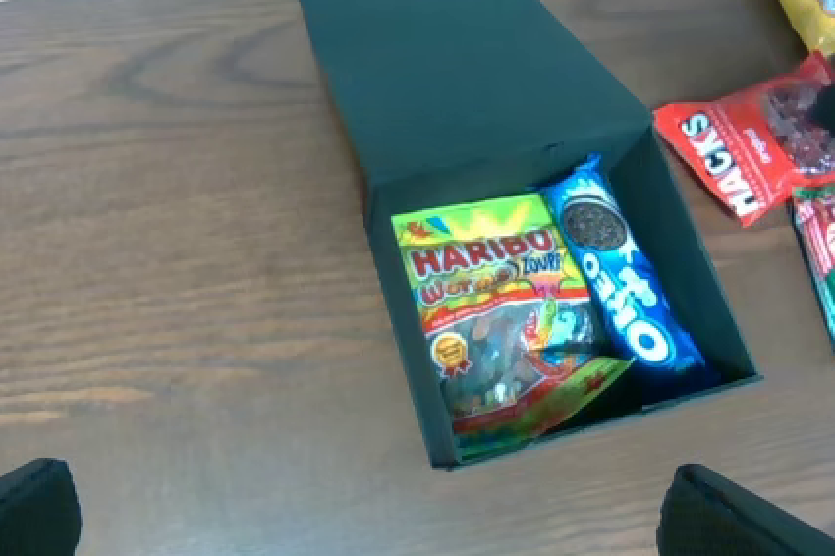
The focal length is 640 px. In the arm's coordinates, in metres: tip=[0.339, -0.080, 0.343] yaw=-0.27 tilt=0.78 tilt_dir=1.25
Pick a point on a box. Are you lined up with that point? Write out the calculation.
Box: at (480, 103)
Spot straight below the gripper: (332, 483)
Error right in the picture ≈ 0.098 m
Error up in the picture ≈ 0.257 m
Picture right, in the arm's axes = (cos(yaw), sin(yaw)) = (cos(-0.27), sin(-0.27)) = (0.964, -0.267)
Picture up, in the arm's axes = (-sin(yaw), cos(yaw)) = (0.267, 0.964)
Move = error right × picture right + error up × picture up = 0.098 × (0.964, -0.267) + 0.257 × (0.267, 0.964) = (0.163, 0.222) m
Target = tip + move = (0.339, -0.080) + (0.163, 0.222) = (0.502, 0.142) m
Length of the move = √(0.163² + 0.222²) = 0.275 m
Lined up (within 0.02 m)? 0.275 ≥ 0.02, so no
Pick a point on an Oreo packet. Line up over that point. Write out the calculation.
Oreo packet: at (649, 336)
Spot straight below the gripper: (332, 483)
Error right in the picture ≈ 0.209 m
Error up in the picture ≈ 0.095 m
Picture right, in the arm's axes = (cos(yaw), sin(yaw)) = (cos(-0.27), sin(-0.27)) = (0.964, -0.267)
Picture up, in the arm's axes = (-sin(yaw), cos(yaw)) = (0.267, 0.964)
Move = error right × picture right + error up × picture up = 0.209 × (0.964, -0.267) + 0.095 × (0.267, 0.964) = (0.227, 0.036) m
Target = tip + move = (0.339, -0.080) + (0.227, 0.036) = (0.566, -0.044) m
Length of the move = √(0.227² + 0.036²) = 0.230 m
Already lined up (within 0.02 m)? 0.230 ≥ 0.02, so no
